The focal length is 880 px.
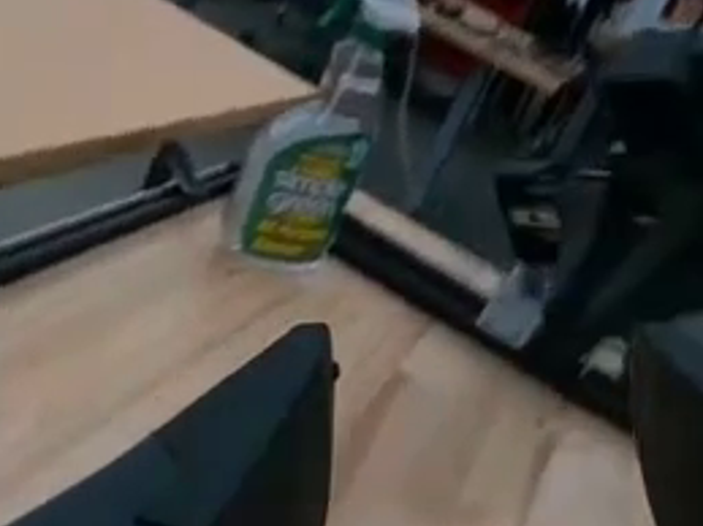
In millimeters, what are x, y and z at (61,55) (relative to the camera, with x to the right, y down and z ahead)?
(-305, -220, 945)

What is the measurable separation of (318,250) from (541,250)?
0.380 meters

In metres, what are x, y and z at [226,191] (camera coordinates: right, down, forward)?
(-0.126, -0.074, 0.913)

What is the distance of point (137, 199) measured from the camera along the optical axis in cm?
80.4

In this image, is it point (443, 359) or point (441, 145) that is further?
point (441, 145)

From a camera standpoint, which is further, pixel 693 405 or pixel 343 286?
pixel 343 286

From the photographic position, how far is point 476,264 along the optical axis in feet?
3.371

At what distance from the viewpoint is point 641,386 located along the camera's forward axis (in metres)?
0.102

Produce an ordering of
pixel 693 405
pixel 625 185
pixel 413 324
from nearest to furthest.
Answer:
pixel 693 405, pixel 625 185, pixel 413 324

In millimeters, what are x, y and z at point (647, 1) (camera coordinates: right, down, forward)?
(992, -877, 2833)

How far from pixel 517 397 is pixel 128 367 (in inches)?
14.31

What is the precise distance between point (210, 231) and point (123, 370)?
9.69 inches

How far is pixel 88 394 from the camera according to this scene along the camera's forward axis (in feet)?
1.915

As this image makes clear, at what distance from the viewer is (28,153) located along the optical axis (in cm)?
74.1

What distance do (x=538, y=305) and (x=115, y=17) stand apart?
64.3 cm

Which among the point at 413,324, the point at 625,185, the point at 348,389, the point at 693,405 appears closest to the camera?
the point at 693,405

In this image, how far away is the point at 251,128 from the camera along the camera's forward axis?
1077 millimetres

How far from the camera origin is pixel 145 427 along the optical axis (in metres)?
0.580

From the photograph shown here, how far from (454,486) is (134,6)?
2.723 feet

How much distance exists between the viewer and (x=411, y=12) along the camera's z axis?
73.3 cm

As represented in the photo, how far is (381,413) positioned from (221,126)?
44.1cm

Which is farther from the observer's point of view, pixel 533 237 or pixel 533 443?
pixel 533 443

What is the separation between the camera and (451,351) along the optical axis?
83.7cm
